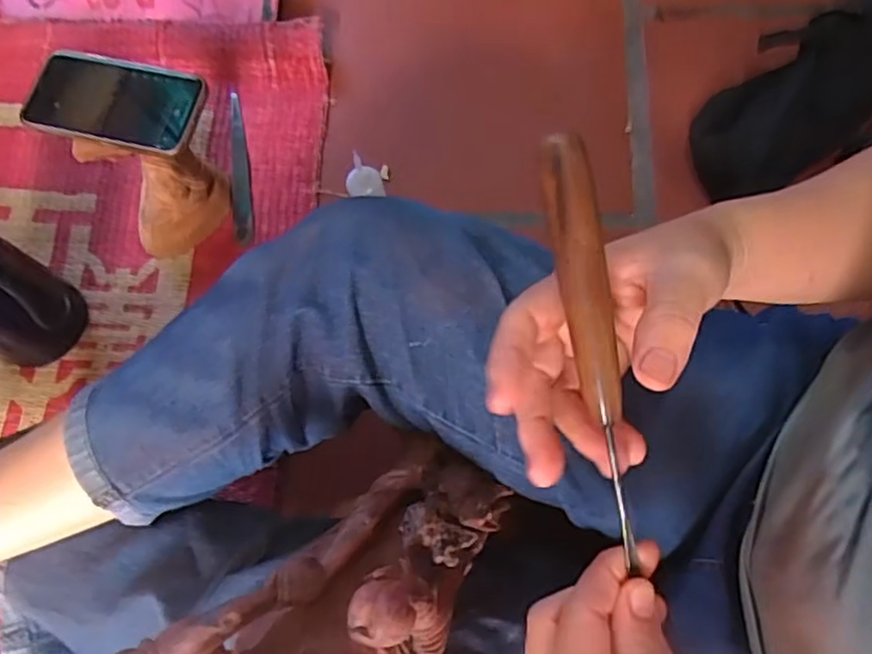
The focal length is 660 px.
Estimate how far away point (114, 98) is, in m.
0.547
